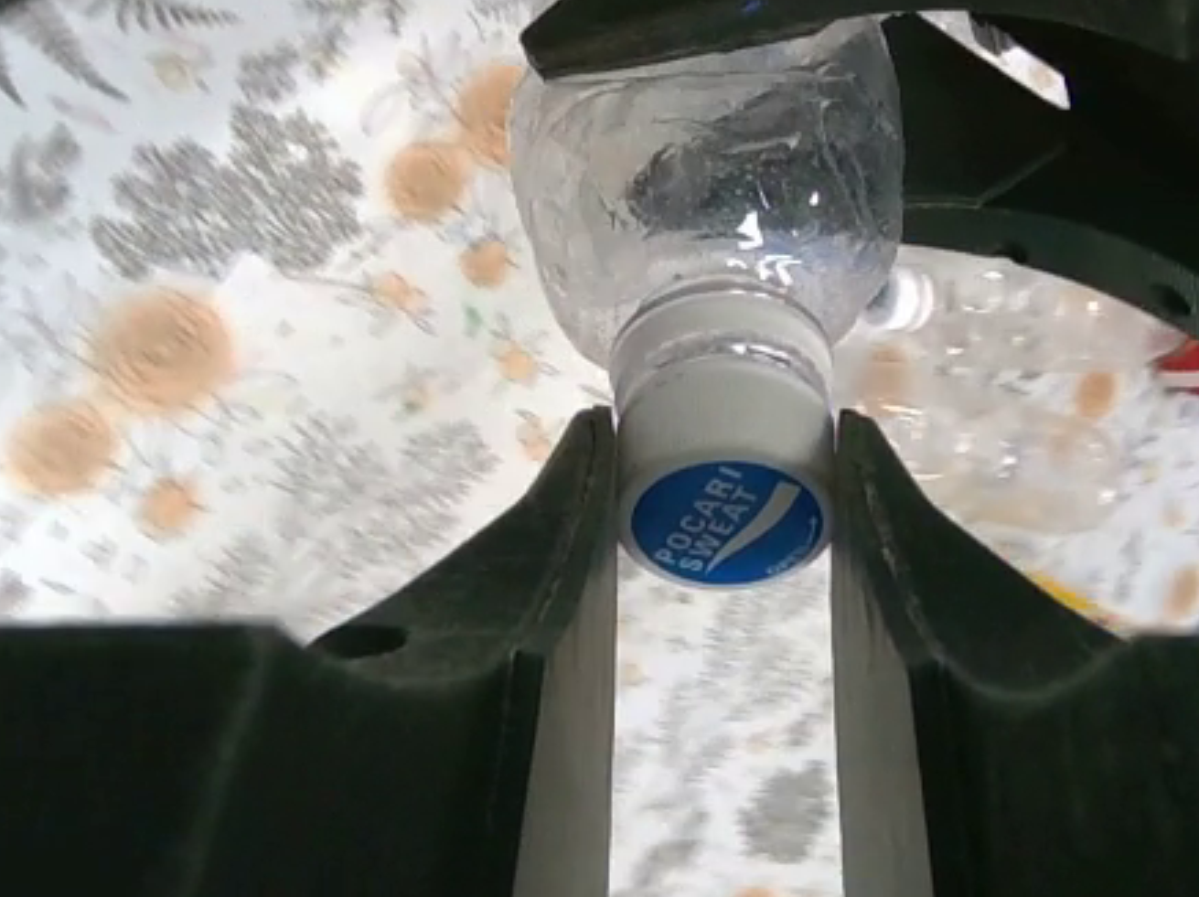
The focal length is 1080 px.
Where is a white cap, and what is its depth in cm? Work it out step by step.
Location: (720, 368)
Edges: (718, 289), (732, 585)
Apparent span = sqrt((732 - 718)^2 + (585 - 289)^2) = 296 px
Real span: about 3.9 cm
Distance = focal length * real span / apparent span = 1080 * 3.9 / 296 = 14.2 cm
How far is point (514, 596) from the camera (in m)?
0.084
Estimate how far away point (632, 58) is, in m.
0.184
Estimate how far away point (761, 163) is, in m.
0.163
